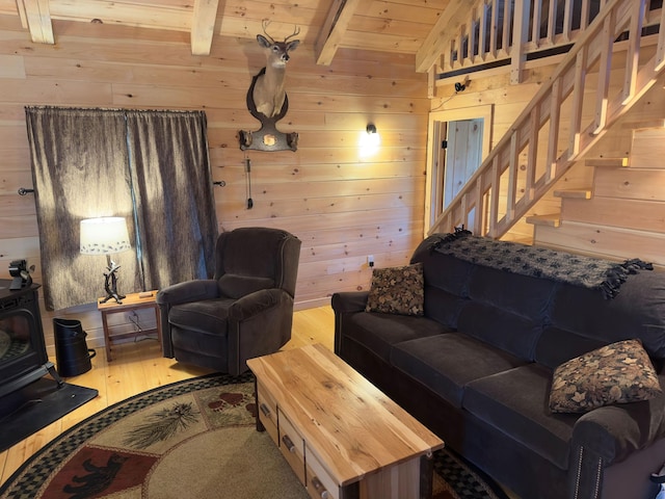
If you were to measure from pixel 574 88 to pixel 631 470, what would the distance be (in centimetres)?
214

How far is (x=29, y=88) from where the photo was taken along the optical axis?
3418 millimetres

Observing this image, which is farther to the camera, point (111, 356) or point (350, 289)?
point (350, 289)

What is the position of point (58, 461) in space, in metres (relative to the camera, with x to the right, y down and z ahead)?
(-1.40, 1.08, 2.49)

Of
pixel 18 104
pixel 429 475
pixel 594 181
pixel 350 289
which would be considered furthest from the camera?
pixel 350 289

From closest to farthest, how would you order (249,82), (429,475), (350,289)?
(429,475)
(249,82)
(350,289)

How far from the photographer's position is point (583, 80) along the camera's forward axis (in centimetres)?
286

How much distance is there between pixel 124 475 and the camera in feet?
7.79

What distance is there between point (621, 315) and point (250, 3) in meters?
3.33

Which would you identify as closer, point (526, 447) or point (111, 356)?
point (526, 447)

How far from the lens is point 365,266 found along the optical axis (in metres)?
5.05

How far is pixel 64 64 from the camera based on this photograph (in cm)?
350

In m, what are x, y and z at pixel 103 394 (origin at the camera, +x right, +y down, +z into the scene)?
(-1.49, 0.94, 3.17)

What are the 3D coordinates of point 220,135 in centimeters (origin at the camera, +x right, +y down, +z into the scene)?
(-94, -96, 412)

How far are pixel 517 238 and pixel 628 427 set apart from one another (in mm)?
2693

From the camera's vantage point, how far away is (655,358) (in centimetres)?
213

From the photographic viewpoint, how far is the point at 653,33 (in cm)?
312

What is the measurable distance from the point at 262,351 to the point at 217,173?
1.64 meters

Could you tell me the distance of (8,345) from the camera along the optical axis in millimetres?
3010

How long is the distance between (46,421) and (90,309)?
121 cm

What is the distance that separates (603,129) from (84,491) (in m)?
3.33

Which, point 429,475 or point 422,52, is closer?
point 429,475

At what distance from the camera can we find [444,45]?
4648 mm
